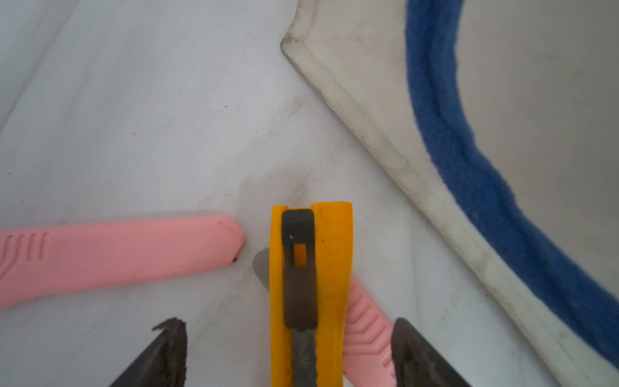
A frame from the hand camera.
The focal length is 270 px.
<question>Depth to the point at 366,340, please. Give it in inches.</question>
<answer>roughly 4.8 inches</answer>
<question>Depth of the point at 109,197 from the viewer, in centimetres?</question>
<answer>roughly 13.3 centimetres</answer>
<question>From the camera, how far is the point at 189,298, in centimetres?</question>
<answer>roughly 12.7 centimetres</answer>
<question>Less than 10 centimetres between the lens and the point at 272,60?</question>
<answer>no</answer>
